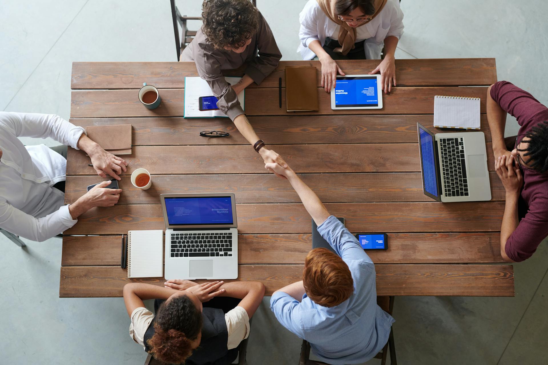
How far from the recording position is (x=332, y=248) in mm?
1751

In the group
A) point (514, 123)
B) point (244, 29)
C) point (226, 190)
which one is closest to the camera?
point (244, 29)

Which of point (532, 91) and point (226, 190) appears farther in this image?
point (532, 91)

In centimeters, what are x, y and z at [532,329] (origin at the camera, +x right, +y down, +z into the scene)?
(175, 100, 242)

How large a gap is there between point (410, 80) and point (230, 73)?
1007 mm

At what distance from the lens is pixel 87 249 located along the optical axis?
5.95 ft

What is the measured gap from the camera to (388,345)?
6.69ft

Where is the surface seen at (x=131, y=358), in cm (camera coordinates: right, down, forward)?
(-97, 120, 243)

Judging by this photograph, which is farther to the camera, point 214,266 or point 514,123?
point 514,123

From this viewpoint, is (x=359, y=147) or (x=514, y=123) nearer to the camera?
(x=359, y=147)

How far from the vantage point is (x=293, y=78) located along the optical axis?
199 centimetres

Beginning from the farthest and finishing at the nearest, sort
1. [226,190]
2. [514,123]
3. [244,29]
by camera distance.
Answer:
[514,123], [226,190], [244,29]

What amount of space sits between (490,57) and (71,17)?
350 centimetres

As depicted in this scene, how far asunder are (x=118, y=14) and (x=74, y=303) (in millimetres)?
2343

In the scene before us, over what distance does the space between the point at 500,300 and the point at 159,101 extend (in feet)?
8.50

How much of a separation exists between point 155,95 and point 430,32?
235cm

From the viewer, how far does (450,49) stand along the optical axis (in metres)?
2.95

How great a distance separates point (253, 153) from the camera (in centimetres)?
191

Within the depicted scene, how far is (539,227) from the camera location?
5.37ft

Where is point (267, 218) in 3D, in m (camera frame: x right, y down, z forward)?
(-0.03, 0.18, 1.83)

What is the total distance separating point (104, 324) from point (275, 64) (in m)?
2.10

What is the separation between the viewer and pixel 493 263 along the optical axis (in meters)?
1.78

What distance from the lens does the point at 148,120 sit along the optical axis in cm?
196
